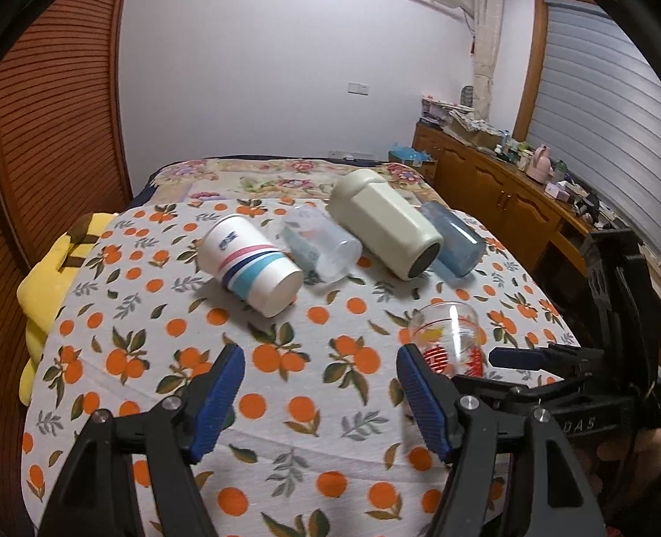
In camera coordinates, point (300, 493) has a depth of 13 cm.
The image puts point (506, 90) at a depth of 144 cm.
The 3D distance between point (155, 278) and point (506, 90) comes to 244 cm.
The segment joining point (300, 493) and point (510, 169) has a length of 180 cm.
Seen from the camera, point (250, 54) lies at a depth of 144 cm.
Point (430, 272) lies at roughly 34 cm from the camera.
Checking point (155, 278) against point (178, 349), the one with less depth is point (178, 349).
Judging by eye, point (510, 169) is 131 cm from the camera.
